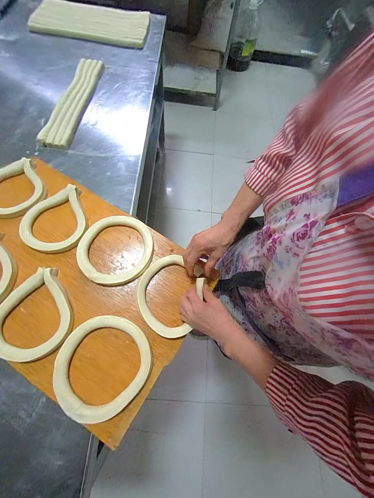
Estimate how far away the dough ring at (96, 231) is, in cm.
46.8
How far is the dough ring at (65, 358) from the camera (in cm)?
37.7
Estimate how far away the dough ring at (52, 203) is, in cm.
48.1
